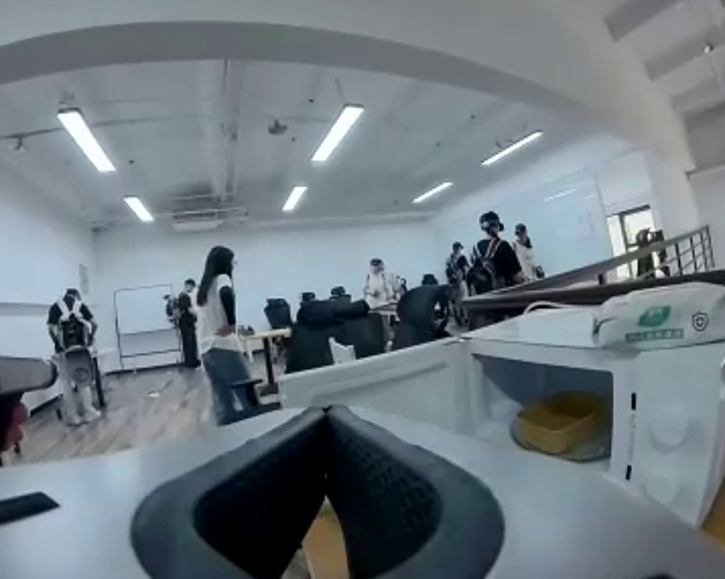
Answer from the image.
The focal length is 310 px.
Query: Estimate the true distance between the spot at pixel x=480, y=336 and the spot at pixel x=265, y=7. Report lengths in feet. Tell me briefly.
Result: Around 4.4 ft, point to point.
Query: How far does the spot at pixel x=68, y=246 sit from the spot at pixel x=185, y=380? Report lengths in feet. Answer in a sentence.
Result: The distance is about 9.9 ft.
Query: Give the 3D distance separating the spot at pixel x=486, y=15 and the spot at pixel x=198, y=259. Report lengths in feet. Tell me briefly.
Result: roughly 18.4 ft
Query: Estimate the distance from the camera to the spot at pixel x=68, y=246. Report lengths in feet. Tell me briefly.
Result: About 12.3 ft.
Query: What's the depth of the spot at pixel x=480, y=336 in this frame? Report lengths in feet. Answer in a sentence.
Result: It's 1.9 ft away.
